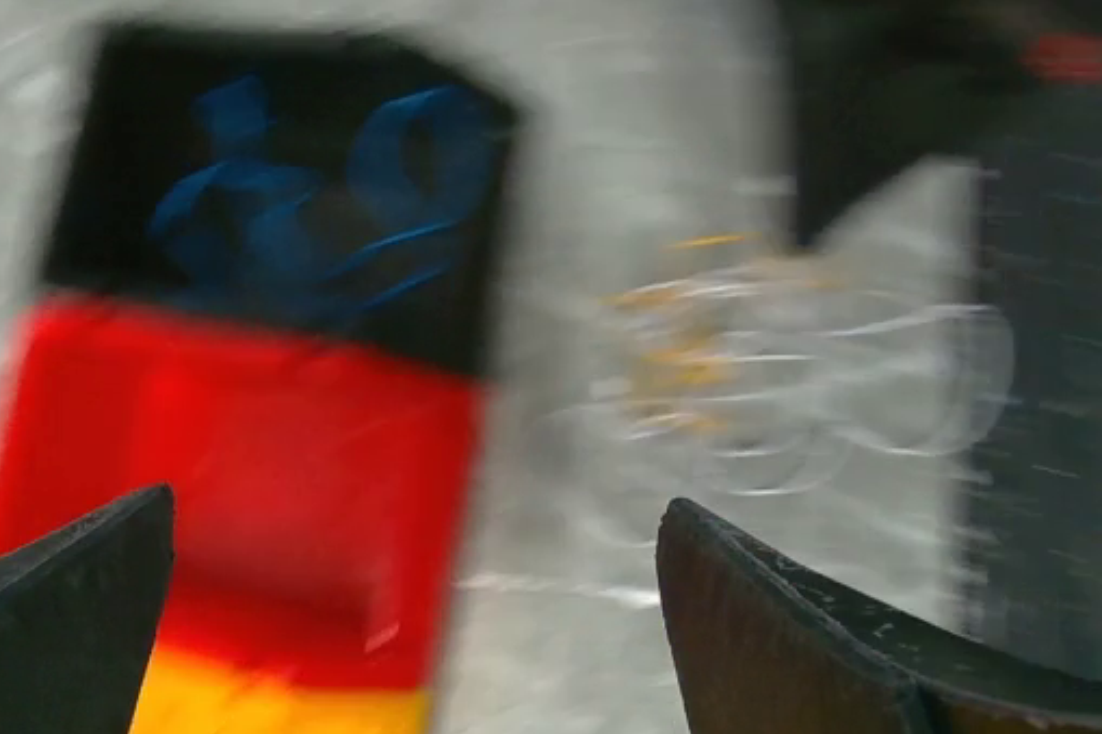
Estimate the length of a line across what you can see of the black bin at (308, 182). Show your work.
Real size ≈ 17.5 cm
Edges: (79, 133), (505, 221)
Size in pixels = √((505 - 79)² + (221 - 133)²) = 435 px
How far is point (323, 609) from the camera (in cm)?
37.2
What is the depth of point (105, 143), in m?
0.346
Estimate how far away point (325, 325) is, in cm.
37.9
